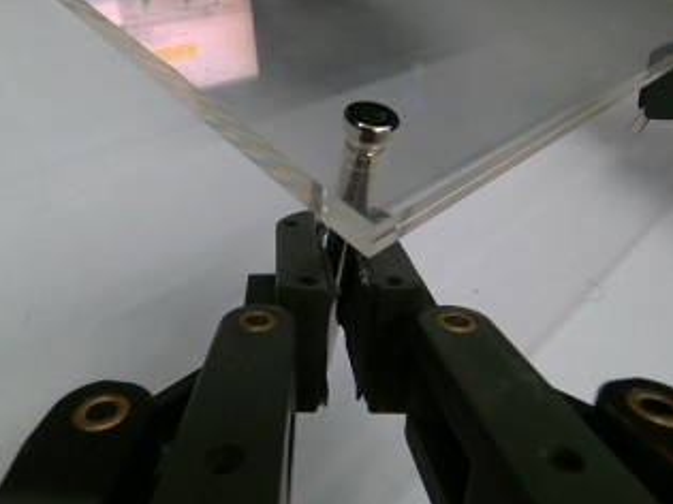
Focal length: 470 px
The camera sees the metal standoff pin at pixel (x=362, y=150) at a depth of 8.8 centimetres.
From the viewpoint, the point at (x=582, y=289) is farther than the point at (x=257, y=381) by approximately 12.7 centimetres.
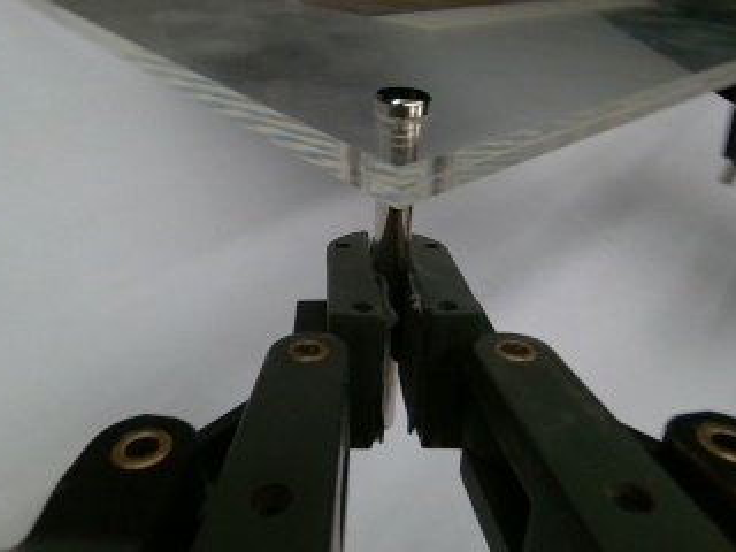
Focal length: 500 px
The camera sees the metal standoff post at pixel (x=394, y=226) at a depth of 9.8 centimetres.
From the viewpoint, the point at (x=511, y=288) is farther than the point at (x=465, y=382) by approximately 15.4 centimetres.
